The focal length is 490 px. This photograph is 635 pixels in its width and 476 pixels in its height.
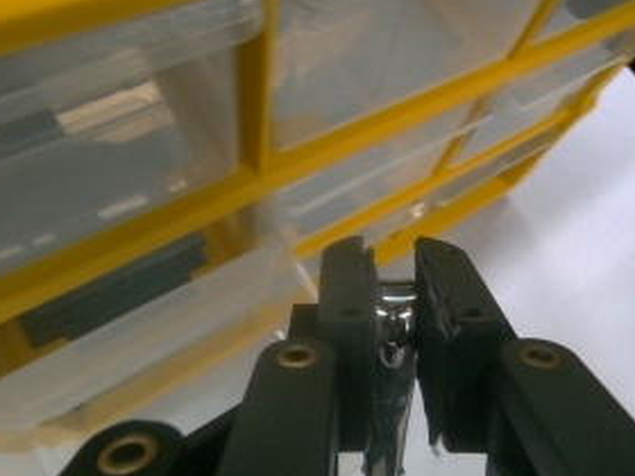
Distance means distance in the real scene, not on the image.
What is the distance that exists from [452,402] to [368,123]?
4.93 inches

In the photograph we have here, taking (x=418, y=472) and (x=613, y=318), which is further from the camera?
(x=613, y=318)

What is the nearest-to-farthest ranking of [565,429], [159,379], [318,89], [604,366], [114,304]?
[565,429] → [318,89] → [114,304] → [159,379] → [604,366]

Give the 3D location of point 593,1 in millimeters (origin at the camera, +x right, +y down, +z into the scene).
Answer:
(120, -103, 208)

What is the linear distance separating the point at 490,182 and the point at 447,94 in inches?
9.35

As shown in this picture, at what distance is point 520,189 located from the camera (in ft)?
1.453

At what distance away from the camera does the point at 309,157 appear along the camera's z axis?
0.172m

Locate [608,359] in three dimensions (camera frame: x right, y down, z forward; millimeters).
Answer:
(239, 99, 387)

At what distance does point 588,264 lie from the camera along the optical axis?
16.55 inches

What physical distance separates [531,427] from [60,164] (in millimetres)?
117

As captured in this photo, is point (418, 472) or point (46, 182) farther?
point (418, 472)

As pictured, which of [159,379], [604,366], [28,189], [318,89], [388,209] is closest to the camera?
[28,189]

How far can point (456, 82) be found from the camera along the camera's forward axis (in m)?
0.196

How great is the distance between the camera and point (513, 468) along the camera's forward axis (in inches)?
2.64

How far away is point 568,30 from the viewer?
0.217 metres

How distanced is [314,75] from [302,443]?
0.365 feet

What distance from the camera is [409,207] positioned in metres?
0.298

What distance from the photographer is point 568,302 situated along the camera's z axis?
1.321 feet

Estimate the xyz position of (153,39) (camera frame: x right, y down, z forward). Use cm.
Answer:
(-3.0, -3.6, 9.2)

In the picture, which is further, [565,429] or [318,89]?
[318,89]

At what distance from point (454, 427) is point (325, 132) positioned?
120 mm

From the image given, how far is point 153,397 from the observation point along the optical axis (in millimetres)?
325
